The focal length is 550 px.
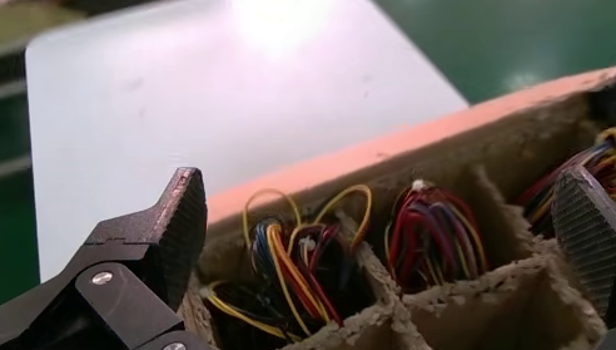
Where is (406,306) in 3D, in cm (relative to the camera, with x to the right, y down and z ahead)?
(5.3, 7.0, 29.3)

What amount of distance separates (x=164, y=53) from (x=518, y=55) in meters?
1.603

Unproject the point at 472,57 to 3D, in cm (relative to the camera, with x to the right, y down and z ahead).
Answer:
(64.8, -46.2, 209.3)

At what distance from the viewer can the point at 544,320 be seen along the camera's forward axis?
318 millimetres

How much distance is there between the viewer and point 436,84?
784 mm

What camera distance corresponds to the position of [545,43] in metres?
2.106

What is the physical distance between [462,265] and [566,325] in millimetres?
65

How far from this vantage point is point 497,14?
2.256m

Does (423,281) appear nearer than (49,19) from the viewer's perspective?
Yes

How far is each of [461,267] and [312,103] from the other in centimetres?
50.4

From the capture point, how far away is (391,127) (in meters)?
0.738

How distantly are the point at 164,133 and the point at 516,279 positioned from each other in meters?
0.577

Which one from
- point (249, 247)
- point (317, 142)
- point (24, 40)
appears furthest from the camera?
point (24, 40)

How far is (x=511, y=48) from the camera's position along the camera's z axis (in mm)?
2102

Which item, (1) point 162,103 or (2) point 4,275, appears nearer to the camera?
(1) point 162,103

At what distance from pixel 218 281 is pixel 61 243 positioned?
0.402 meters

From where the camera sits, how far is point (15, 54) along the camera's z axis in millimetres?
1405

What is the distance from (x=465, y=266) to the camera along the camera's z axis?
1.010 feet

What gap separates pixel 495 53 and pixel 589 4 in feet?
1.824

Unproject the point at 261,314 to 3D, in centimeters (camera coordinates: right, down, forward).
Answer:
(-2.6, 8.0, 32.1)

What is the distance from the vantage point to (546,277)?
0.299m

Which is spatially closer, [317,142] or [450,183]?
[450,183]

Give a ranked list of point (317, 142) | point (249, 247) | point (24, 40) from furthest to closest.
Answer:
1. point (24, 40)
2. point (317, 142)
3. point (249, 247)
